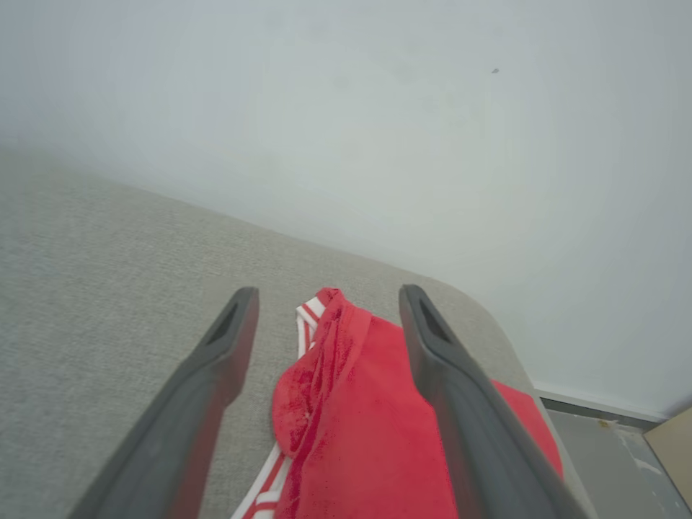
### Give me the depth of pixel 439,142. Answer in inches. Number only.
18

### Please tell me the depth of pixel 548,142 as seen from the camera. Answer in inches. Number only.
18

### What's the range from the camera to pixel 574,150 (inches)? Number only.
18

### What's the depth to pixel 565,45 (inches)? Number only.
16

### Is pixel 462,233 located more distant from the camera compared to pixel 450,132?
Yes

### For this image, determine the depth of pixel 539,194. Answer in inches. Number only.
19

